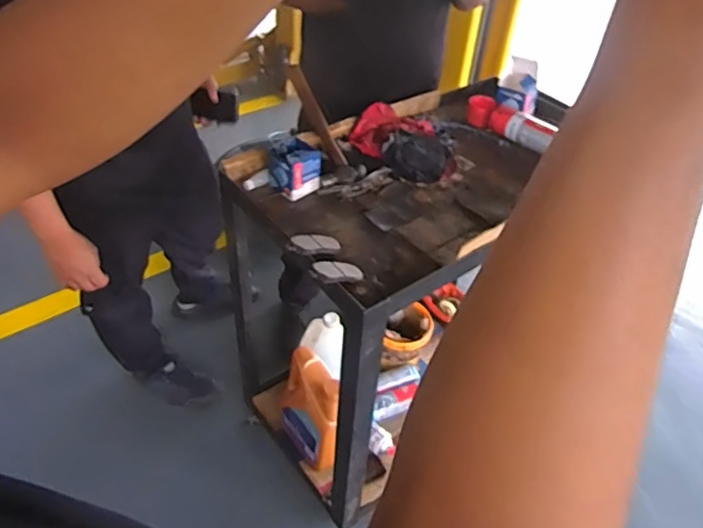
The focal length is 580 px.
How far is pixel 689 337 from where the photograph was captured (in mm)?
1876

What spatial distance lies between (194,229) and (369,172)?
0.634 meters

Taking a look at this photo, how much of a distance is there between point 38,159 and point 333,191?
31.93 inches

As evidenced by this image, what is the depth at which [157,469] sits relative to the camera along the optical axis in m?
1.541

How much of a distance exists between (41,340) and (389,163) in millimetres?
1248

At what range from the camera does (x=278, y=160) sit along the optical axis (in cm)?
106.3

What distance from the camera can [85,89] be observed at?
305 millimetres

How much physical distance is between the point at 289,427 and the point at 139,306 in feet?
1.560

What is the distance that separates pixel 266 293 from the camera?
1930 millimetres

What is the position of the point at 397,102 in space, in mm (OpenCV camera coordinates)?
(102, -360, 1282)

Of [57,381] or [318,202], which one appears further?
[57,381]

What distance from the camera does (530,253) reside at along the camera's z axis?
0.701 ft

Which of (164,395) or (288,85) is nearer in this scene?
(164,395)

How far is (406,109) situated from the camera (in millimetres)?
1295

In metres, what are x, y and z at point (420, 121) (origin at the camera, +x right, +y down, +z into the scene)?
(0.151, -0.311, 1.255)

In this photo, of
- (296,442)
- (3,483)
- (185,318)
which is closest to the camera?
(3,483)

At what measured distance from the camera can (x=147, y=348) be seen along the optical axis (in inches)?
61.52

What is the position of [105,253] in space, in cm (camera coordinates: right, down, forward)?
(-49.2, -2.2, 116.0)

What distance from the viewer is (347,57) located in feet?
4.162

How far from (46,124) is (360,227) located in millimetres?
772

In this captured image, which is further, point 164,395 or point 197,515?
point 164,395

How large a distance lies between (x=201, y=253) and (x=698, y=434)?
1493mm

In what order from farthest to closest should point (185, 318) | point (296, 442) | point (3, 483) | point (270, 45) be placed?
point (270, 45)
point (185, 318)
point (296, 442)
point (3, 483)
